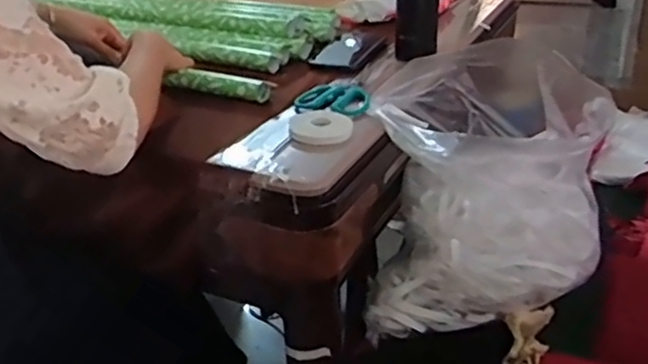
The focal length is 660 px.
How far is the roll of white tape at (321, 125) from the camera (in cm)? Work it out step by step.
Opposite edges: (289, 131), (353, 123)
Actual span: about 7.6 cm
Span in the image = sqrt((353 - 289)^2 + (131 - 123)^2) = 64 px
Distance from the camera = focal length * actual span / span in the image = 660 * 7.6 / 64 = 78.4 cm
